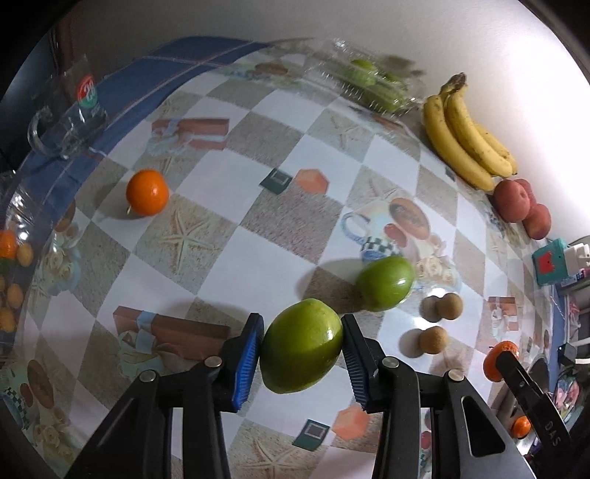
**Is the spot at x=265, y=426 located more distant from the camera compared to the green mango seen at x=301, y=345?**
yes

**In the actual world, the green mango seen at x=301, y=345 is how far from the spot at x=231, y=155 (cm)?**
My estimate is 17.3 cm.

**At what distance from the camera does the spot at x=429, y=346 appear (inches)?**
I'd say 5.9 in.

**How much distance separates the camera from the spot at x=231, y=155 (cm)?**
Maybe 18.5 cm.

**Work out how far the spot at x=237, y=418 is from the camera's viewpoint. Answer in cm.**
Around 12.2 cm.

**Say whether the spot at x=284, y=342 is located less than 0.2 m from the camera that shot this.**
yes

